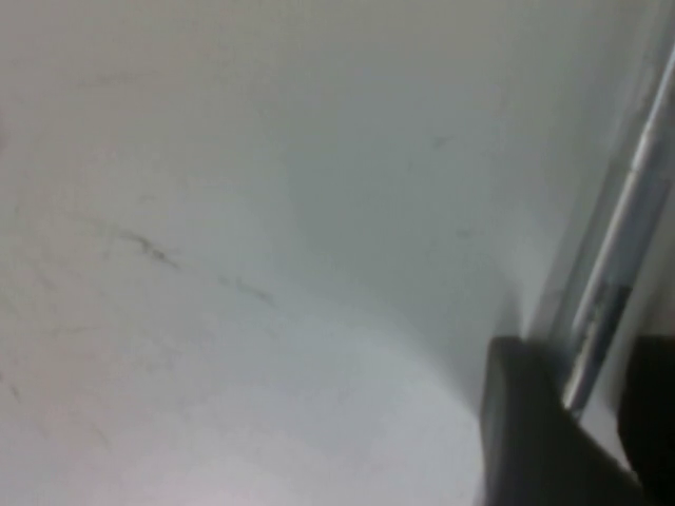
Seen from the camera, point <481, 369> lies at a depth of 0.123 metres.
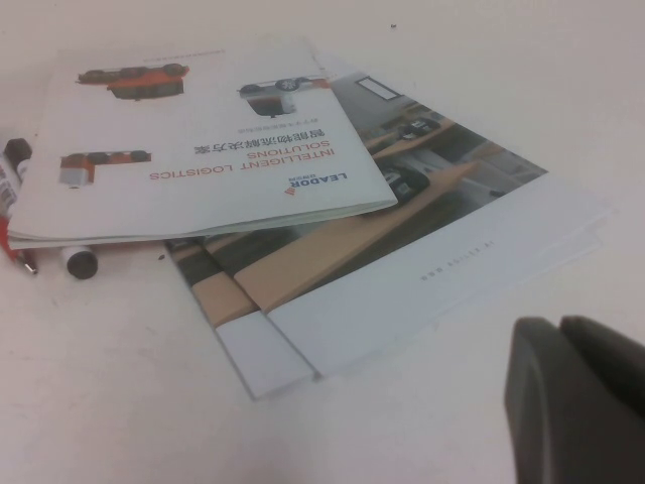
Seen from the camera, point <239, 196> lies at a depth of 0.385 metres.
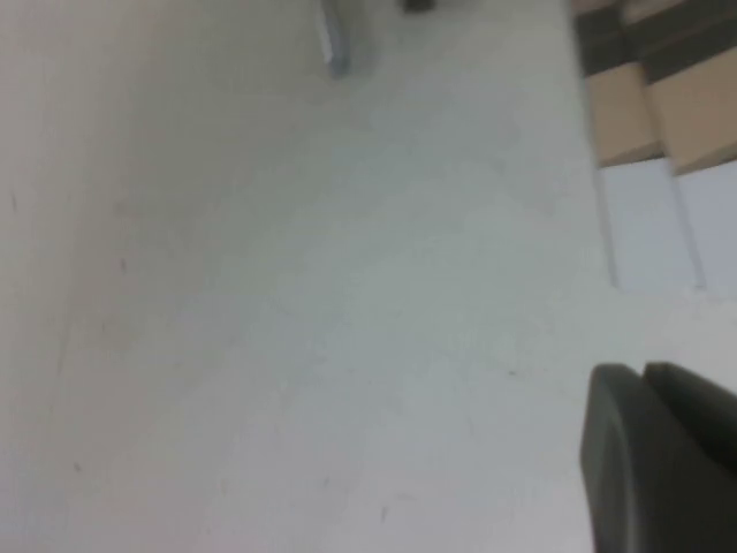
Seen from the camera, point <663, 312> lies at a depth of 0.264 metres.
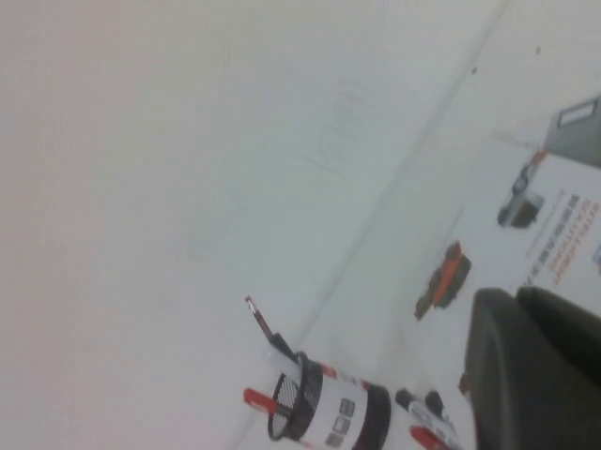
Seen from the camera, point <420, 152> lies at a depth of 0.814 metres.
